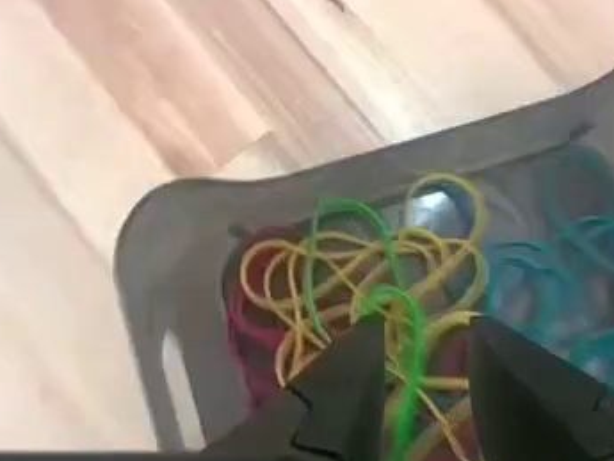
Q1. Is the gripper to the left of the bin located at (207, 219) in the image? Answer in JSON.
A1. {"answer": false}

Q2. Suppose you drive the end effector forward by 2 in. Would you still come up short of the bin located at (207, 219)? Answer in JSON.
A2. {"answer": true}

